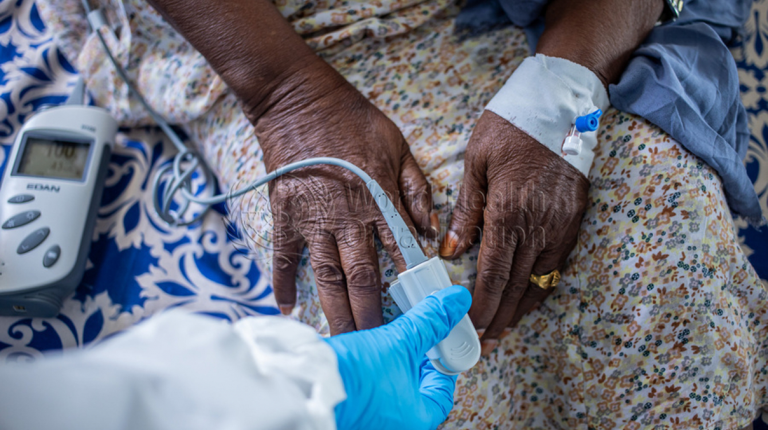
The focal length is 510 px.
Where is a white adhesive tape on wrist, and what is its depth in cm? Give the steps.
Pixel: (551, 103)
Endpoints: (512, 75), (596, 137)
Size in the image = sqrt((596 - 512)^2 + (137 - 75)^2) = 104 px
Actual size ≈ 6.1 cm
Depth = focal length * actual size / size in the image = 510 * 6.1 / 104 = 29.9 cm
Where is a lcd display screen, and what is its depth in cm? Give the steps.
Pixel: (54, 158)
Endpoints: (20, 158), (87, 158)
Size in the image = 87 - 20 = 67 px
Actual size ≈ 4.7 cm
Depth = focal length * actual size / size in the image = 510 * 4.7 / 67 = 35.8 cm
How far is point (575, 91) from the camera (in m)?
0.299
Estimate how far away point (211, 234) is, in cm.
38.1
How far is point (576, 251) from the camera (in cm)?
31.1
